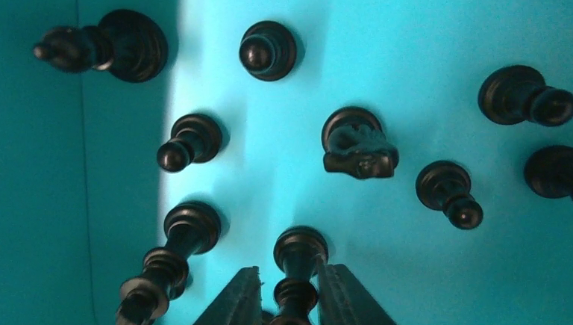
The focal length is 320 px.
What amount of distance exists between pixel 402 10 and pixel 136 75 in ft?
0.244

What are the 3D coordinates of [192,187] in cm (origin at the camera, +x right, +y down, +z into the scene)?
(-3.2, 0.9, 11.0)

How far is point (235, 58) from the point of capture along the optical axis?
93 millimetres

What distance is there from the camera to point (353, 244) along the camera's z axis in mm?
110

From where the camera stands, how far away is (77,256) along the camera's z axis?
0.387 feet

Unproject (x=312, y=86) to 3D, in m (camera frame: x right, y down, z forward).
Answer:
(0.008, -0.022, 0.093)

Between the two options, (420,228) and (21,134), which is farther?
(420,228)

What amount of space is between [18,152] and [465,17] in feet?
0.397

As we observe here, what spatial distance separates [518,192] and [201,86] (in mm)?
102

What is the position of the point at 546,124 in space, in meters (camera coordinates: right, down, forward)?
(0.058, -0.008, 0.070)

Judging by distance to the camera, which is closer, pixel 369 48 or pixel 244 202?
pixel 369 48

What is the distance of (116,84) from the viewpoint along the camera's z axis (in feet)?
0.326

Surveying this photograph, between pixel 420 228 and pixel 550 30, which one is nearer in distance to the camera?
pixel 550 30

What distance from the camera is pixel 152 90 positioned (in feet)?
0.325

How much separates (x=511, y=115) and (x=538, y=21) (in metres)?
0.025

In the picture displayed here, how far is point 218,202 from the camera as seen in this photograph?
0.363ft

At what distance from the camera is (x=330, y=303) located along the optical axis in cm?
7.3

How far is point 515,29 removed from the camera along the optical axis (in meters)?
0.082

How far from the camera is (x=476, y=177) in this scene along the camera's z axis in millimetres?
97

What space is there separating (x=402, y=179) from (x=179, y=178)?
7.3cm

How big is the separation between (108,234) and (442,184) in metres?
0.118
